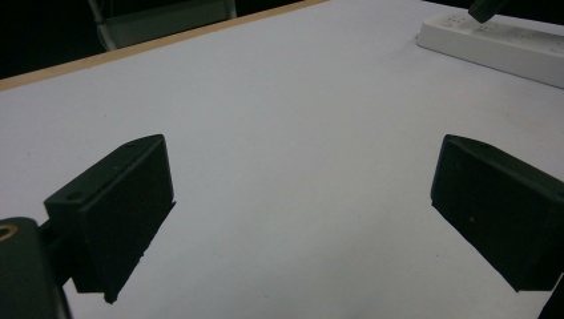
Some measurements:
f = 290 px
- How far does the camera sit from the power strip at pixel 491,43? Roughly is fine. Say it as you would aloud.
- thirty-four centimetres
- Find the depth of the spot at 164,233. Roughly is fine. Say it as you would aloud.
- nineteen centimetres
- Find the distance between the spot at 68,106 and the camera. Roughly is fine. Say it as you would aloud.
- thirty-two centimetres
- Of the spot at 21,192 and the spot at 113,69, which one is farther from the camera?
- the spot at 113,69
